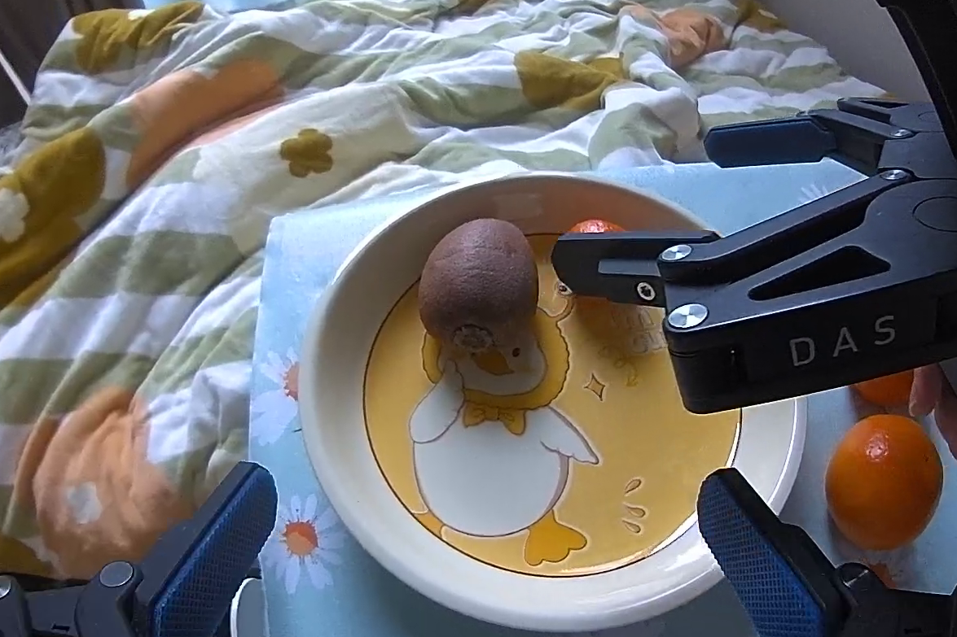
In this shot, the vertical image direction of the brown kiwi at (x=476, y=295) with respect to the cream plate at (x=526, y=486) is up.
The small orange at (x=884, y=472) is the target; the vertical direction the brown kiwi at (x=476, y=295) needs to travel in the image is down.
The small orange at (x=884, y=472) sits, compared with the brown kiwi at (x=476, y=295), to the right in the photo.
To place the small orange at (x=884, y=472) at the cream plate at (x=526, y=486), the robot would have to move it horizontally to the left in the image.
